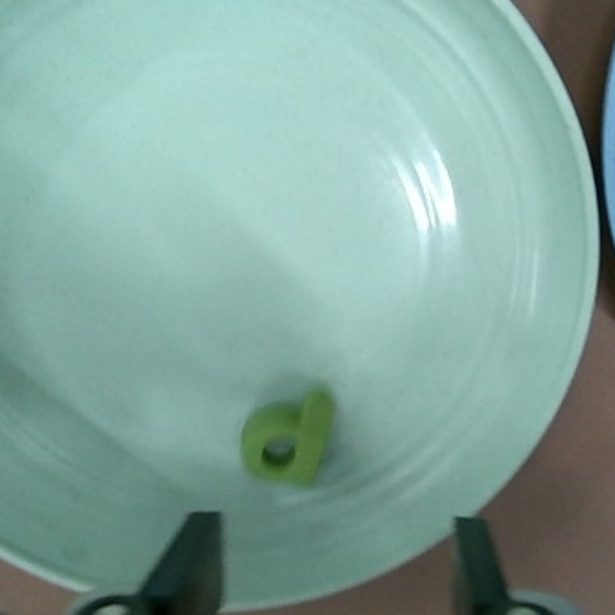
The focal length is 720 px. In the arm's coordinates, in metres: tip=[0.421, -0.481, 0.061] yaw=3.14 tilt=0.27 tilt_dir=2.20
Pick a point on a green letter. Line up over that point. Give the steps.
Green letter: pixel (288, 440)
Going straight down, the gripper lands at: (317, 455)
Offset right in the picture ≈ -0.009 m
Offset up in the picture ≈ 0.003 m
Picture right, in the arm's axes = (cos(yaw), sin(yaw)) = (cos(3.14), sin(3.14)) = (-1.000, 0.002)
Picture up, in the arm's axes = (-sin(yaw), cos(yaw)) = (-0.002, -1.000)
Move = offset right * picture right + offset up * picture up = -0.009 * (-1.000, 0.002) + 0.003 * (-0.002, -1.000) = (0.009, -0.003) m
Target = tip + move = (0.421, -0.481) + (0.009, -0.003) = (0.430, -0.484) m
Distance to move = sqrt(0.009^2 + (-0.003)^2) = 0.009 m
Lined up before the move (within 0.02 m)? 0.009 < 0.02, so yes
